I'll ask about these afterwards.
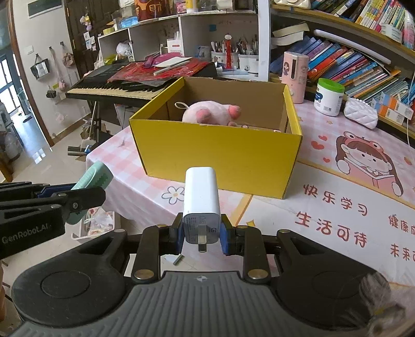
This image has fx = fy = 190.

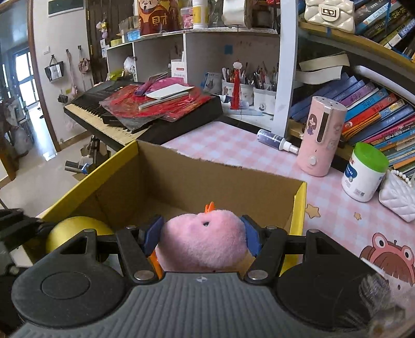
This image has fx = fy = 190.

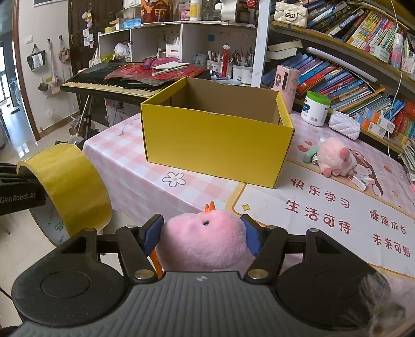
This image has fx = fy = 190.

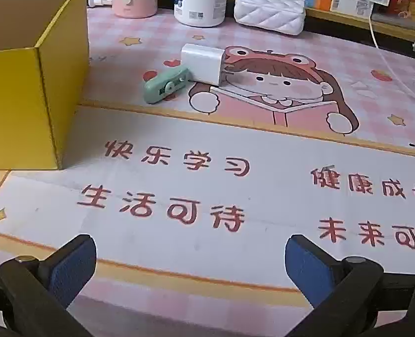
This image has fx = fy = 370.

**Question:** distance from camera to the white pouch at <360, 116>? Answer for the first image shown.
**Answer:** About 441 millimeters from the camera.

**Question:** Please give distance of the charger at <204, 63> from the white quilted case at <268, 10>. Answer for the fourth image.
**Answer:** Best guess: 242 millimeters.

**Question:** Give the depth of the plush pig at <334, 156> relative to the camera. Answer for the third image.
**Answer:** Approximately 337 millimeters.

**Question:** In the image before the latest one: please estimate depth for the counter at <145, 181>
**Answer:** The camera is 335 millimeters from the counter at <145, 181>.

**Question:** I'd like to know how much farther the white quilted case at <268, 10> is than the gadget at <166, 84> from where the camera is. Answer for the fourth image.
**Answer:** It's 185 millimeters deeper.

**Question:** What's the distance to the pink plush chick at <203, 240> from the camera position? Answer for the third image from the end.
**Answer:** Looks like 110 millimeters.

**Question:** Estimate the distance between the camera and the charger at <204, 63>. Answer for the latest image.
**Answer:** Somewhere near 445 millimeters.

